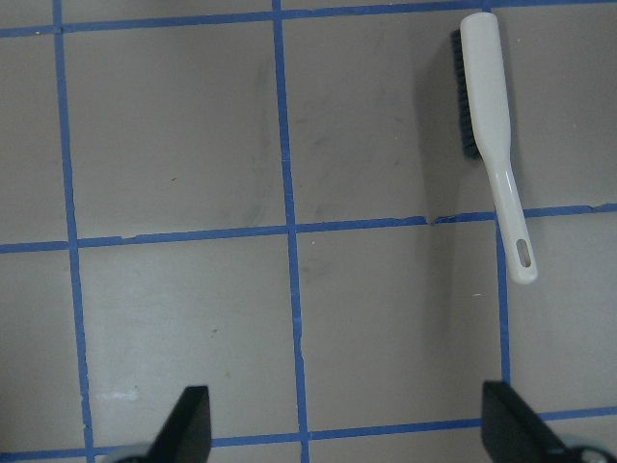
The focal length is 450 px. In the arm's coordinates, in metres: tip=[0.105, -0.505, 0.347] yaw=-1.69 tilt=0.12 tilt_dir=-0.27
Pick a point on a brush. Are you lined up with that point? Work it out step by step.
Brush: pixel (476, 45)
Spot straight below the gripper: (317, 290)
Gap right in the image ≈ 0.165 m
Gap up in the image ≈ 0.251 m
Image right, in the arm's axes = (cos(yaw), sin(yaw)) = (cos(-1.69), sin(-1.69)) = (-0.119, -0.993)
Image up, in the arm's axes = (-sin(yaw), cos(yaw)) = (0.993, -0.119)
Move = gap right × image right + gap up × image up = 0.165 × (-0.119, -0.993) + 0.251 × (0.993, -0.119) = (0.230, -0.194) m
New position = tip + move = (0.105, -0.505) + (0.230, -0.194) = (0.335, -0.699) m
Distance to move = √(0.230² + (-0.194)²) = 0.301 m
Lined up (within 0.02 m)? 0.301 ≥ 0.02, so no
